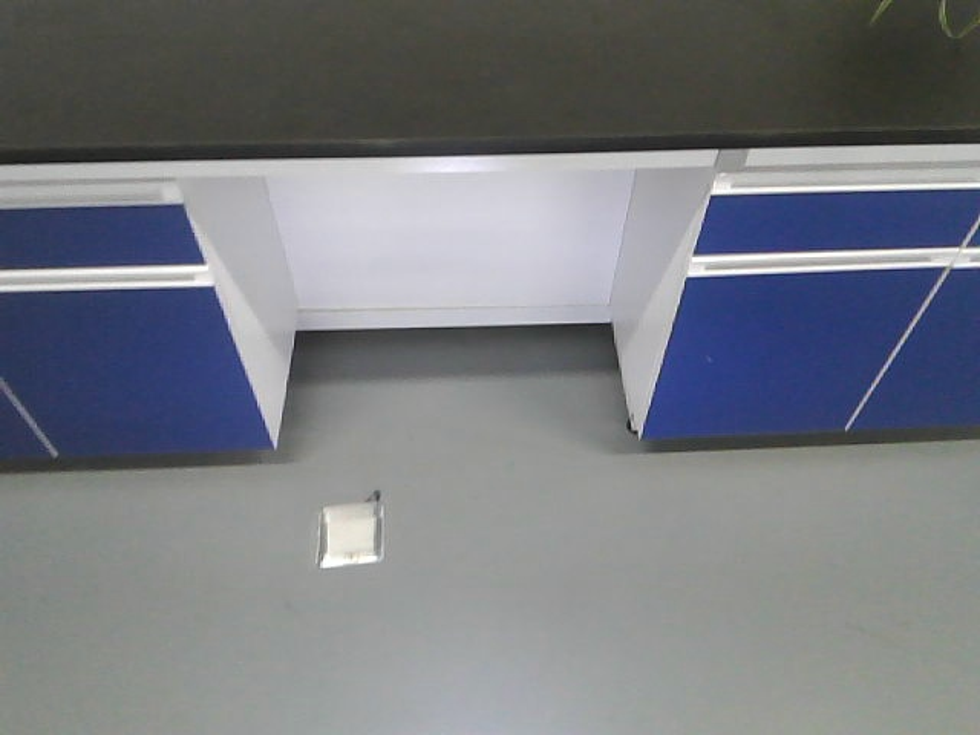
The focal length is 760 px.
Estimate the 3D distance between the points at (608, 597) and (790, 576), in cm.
33.7
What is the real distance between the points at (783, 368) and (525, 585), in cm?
59.2
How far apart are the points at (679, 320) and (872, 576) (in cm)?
60.5
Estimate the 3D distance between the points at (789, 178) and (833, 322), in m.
0.327
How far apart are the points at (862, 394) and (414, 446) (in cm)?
85.9
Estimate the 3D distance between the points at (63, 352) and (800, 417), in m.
1.311
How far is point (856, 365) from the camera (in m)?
1.325
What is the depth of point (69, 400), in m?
1.333
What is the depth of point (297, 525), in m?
1.433
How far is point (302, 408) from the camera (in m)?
1.595
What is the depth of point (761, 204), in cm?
104.6
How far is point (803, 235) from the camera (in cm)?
108.9
